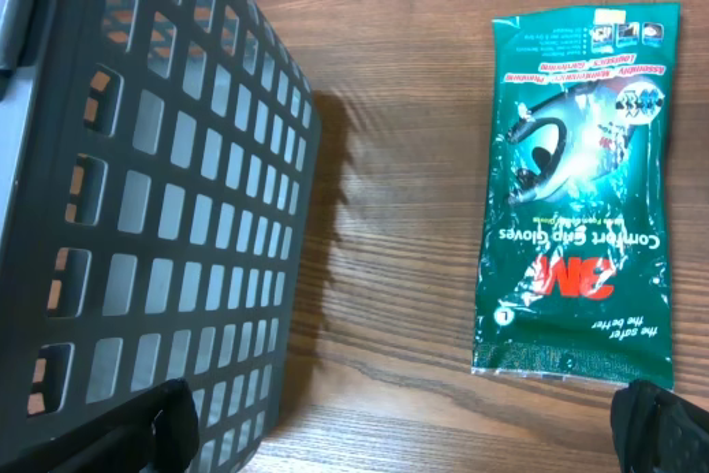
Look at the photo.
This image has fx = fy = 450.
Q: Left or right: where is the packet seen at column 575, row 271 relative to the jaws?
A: It's right for the packet seen at column 575, row 271.
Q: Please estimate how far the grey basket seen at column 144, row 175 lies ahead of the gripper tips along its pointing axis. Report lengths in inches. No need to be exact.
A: 5 in along the approach axis.
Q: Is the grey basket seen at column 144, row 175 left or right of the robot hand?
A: I'm going with left.
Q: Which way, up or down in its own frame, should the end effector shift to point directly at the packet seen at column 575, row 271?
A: Shift down.
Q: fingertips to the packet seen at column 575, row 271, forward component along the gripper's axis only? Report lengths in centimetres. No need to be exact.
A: Approx. 22 cm.
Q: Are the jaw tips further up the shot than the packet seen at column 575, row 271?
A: No.
